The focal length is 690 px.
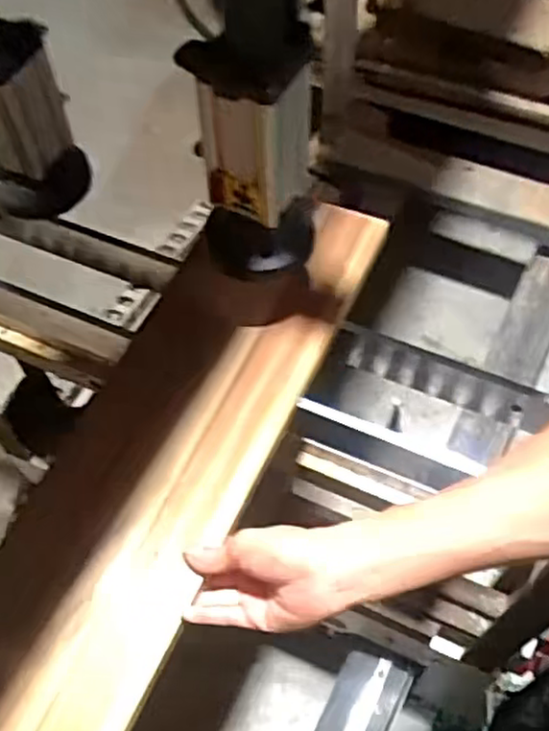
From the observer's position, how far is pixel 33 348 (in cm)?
90.0

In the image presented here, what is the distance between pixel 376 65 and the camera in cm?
197.3

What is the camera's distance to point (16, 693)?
18.59 inches

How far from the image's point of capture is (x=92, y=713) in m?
0.468

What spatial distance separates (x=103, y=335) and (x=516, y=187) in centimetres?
130.4

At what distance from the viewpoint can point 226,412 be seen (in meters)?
0.627

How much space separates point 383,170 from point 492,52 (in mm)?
357

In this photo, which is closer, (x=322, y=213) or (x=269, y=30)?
(x=269, y=30)

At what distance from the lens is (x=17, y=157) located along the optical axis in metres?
0.694

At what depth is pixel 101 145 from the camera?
2297mm

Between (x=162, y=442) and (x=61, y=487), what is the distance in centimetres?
9.6

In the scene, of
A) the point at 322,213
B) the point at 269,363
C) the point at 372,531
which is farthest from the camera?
the point at 322,213

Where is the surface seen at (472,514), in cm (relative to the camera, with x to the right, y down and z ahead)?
(13.0, 10.0, 44.4)

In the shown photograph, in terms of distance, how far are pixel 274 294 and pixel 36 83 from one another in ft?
0.911

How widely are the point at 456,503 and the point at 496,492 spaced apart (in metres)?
0.027

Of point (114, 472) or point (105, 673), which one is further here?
point (114, 472)

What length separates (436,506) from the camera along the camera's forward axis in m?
0.462

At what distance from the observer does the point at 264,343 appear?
0.661 m

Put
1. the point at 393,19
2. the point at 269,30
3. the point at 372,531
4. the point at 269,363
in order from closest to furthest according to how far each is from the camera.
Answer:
the point at 372,531
the point at 269,30
the point at 269,363
the point at 393,19

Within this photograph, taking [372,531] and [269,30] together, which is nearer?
[372,531]

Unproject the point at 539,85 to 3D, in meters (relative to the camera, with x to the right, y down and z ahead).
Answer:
(0.628, -0.628, 1.846)

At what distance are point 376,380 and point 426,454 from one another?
140 mm

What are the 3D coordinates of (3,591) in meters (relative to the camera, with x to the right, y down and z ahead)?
(-0.215, 0.179, 0.516)
